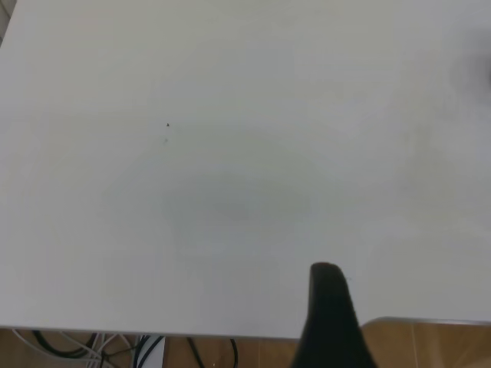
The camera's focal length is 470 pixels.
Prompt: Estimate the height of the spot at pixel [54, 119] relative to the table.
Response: 0 mm

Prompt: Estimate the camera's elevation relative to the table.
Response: 464 mm

